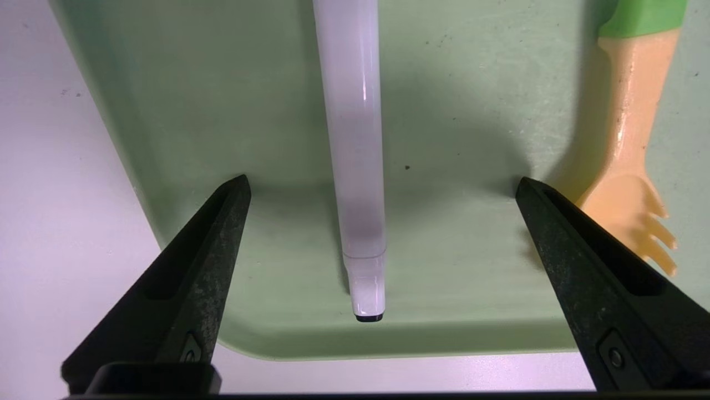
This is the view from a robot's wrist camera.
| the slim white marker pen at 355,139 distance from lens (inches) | 4.1 |
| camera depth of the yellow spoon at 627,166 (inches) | 4.2 |
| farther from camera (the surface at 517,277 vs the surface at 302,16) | surface at 517,277 |
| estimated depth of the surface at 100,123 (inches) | 4.6 |
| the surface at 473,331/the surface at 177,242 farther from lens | surface at 473,331 |
